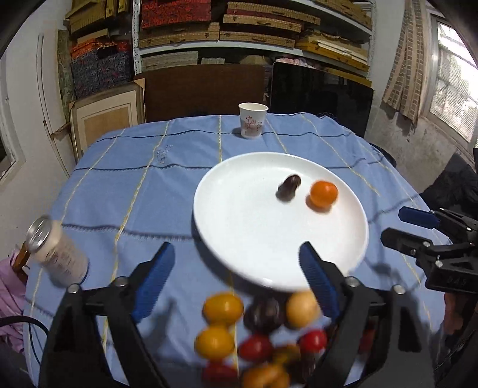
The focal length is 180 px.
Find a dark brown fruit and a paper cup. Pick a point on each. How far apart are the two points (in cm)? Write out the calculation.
Dark brown fruit: pixel (288, 186), depth ≈ 28.6 cm
Paper cup: pixel (252, 120), depth ≈ 41.4 cm
Difference in the image plane ≈ 17.3 cm
Depth difference = 41.4 − 28.6 = 12.8 cm
Total distance = √(difference in the image plane² + depth difference²) = √(17.3² + 12.8²) = 21.5 cm
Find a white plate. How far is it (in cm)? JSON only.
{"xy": [239, 221], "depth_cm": 25.2}
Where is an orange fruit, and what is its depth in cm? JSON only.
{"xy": [323, 194], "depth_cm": 25.5}
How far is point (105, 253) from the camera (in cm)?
20.0
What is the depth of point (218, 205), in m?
0.259
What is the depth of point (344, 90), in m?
1.096
